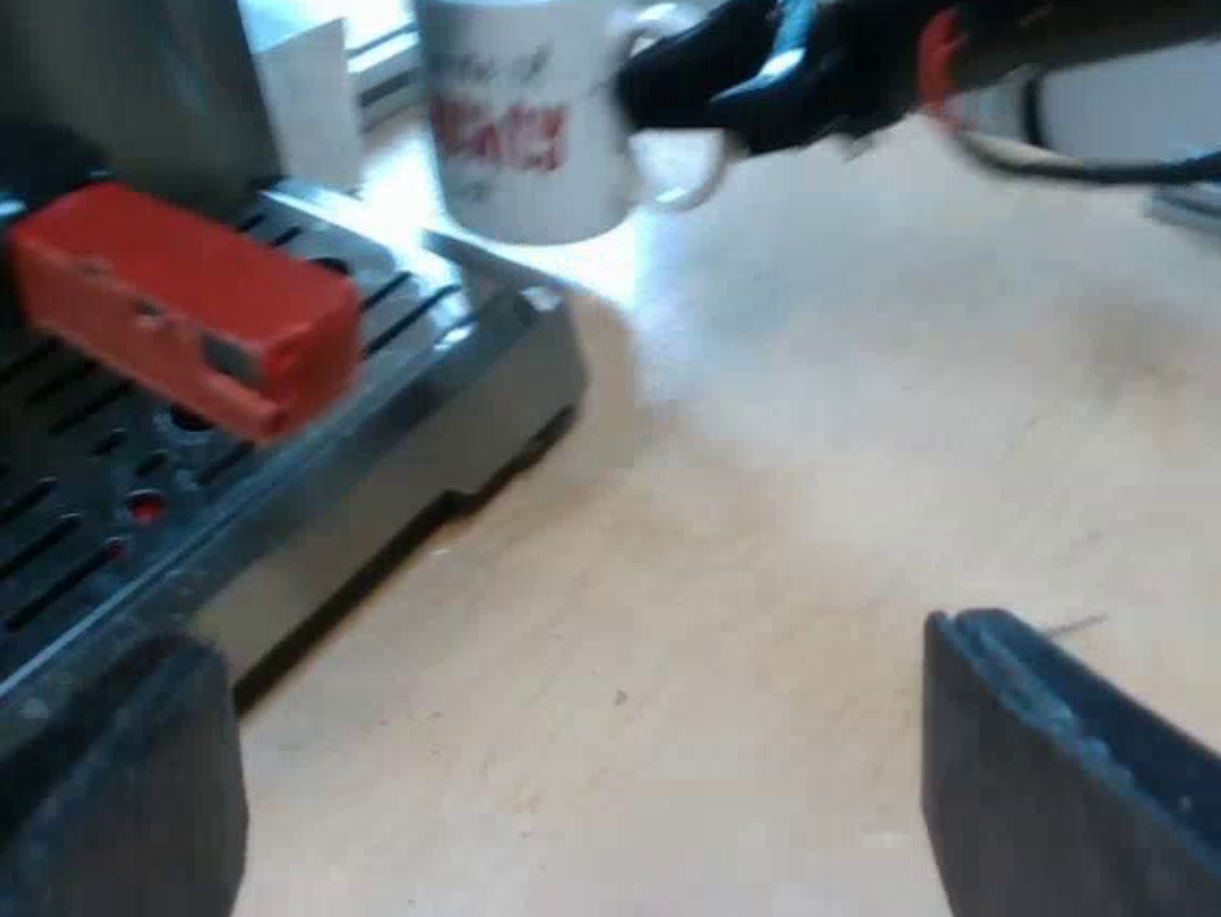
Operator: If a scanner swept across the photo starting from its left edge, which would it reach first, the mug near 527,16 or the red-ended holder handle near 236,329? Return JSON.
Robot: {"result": "the red-ended holder handle"}
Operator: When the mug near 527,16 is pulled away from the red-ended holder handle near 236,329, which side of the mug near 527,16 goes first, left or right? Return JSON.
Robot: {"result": "right"}
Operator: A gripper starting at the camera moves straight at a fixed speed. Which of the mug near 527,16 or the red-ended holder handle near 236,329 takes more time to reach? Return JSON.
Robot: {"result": "the mug"}
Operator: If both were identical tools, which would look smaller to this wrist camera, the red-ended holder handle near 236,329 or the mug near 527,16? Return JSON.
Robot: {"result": "the mug"}
